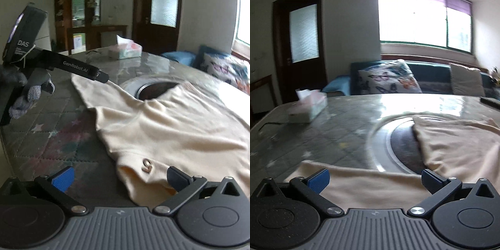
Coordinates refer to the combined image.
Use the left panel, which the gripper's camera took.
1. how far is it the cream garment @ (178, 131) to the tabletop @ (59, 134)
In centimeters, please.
About 19.7 cm.
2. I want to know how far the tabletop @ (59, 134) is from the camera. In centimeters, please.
About 21.5 cm.
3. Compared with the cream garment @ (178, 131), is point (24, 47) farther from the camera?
No.
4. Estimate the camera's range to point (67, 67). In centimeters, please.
About 15.6 cm.
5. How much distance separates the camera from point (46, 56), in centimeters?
About 14.7 cm.
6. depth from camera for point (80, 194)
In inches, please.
About 5.8 in.
